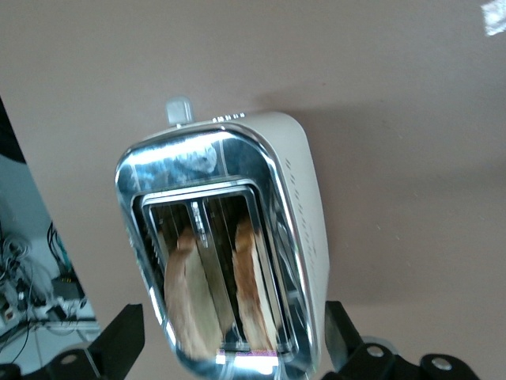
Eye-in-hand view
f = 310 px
wrist view, how much up or down to line the jaws with the bread slice located at (255,314)? (Unit: cm)
down: 4.2 centimeters
For the gripper to line up with the toaster, what vertical move in the gripper's own frame is needed? (Unit: cm)
up: 5.5 centimeters
On which side, left or right, of the fingers is the toaster?
left
How much do the fingers need to go left or right to get in line with the bread slice located at (255,314)? (Unit: cm)
right: 1.0 centimeters
